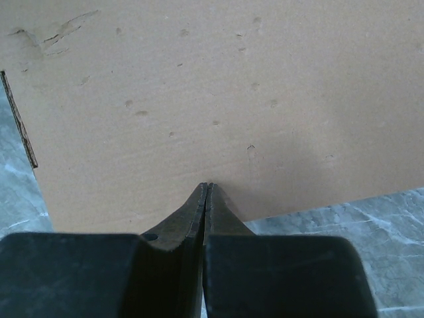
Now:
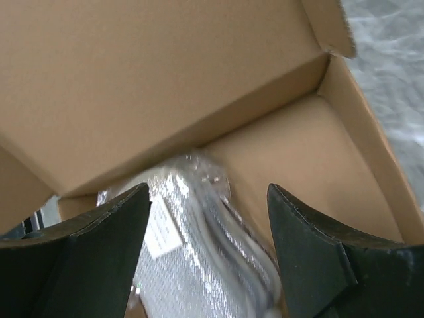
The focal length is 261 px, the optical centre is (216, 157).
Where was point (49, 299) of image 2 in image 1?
on the gripper
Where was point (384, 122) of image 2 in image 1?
out of view
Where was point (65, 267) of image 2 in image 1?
on the gripper
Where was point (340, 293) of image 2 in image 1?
on the gripper
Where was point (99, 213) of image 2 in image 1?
on the gripper
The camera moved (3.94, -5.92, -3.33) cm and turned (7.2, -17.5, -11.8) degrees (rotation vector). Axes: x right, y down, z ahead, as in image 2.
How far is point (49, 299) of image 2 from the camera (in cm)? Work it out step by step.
Same point in image 1: it moves with the camera, so can't triangulate
Estimated depth ≈ 6.4 cm
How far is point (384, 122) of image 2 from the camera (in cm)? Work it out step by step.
Same point in image 1: out of view, so can't triangulate
Estimated depth ≈ 19.1 cm
